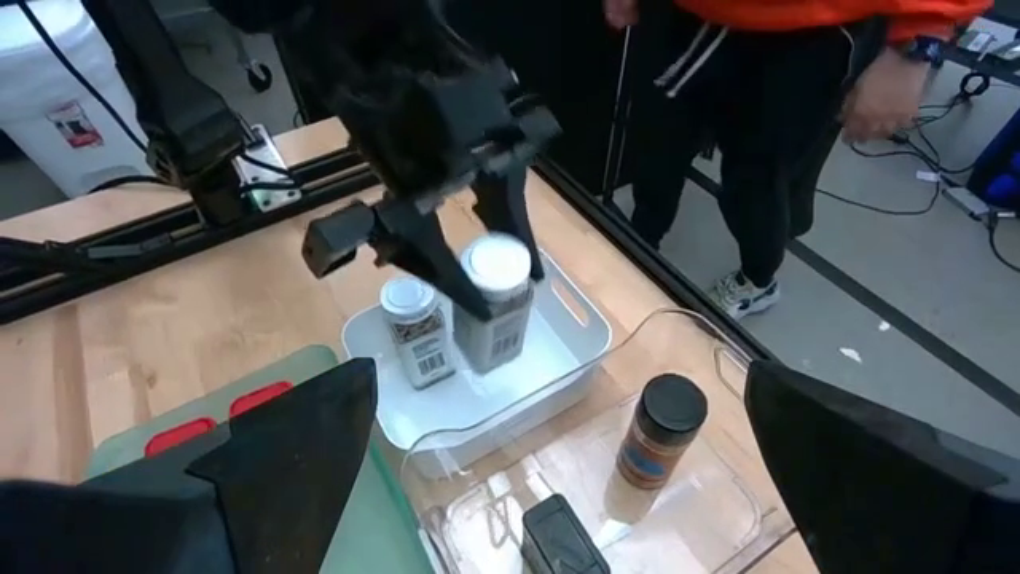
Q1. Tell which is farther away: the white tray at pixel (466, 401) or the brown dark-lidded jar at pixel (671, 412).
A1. The farther one is the white tray.

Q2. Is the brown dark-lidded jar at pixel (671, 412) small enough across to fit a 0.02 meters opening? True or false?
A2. False

